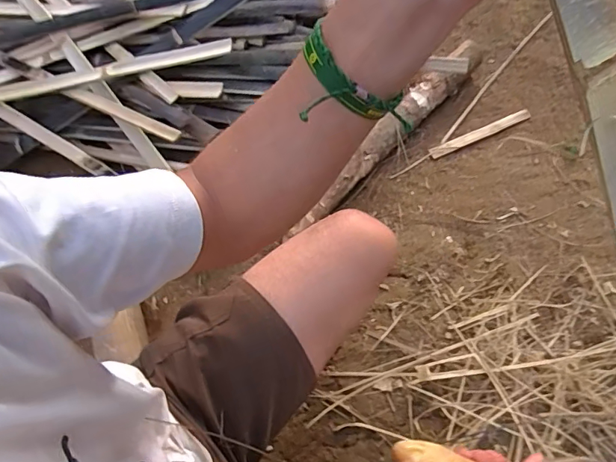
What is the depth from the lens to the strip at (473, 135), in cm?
101.4
